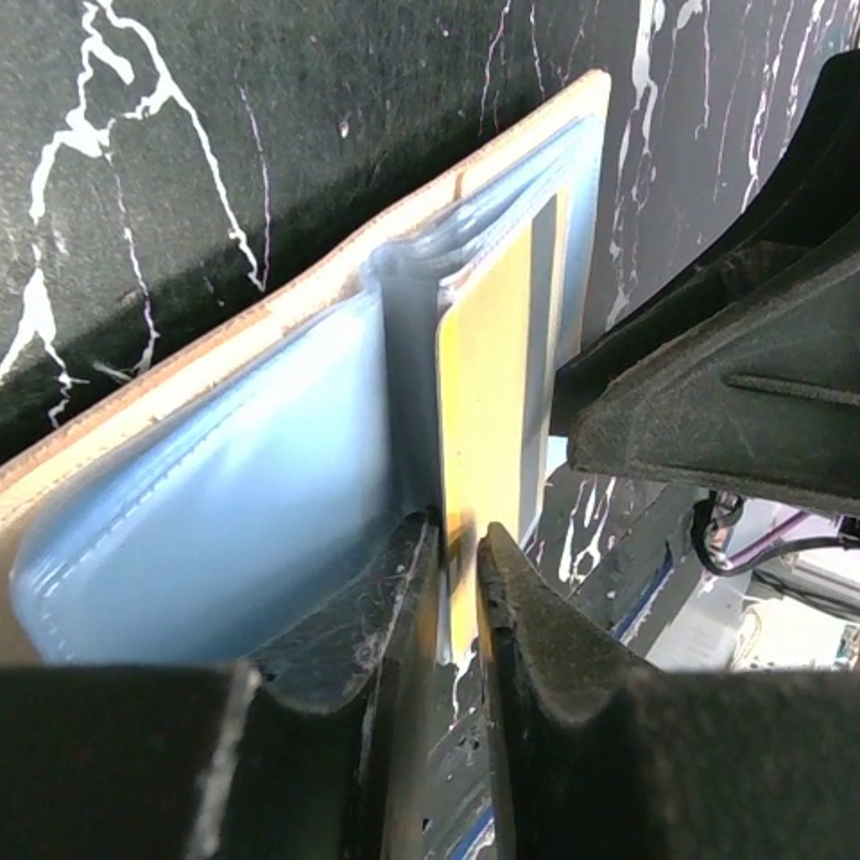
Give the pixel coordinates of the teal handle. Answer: I can't answer that: there isn't a teal handle in the photo.
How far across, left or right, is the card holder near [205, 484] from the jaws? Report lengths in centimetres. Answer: 3.1 cm left, roughly.
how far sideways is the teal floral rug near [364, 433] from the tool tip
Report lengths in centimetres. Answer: I can't spot any teal floral rug.
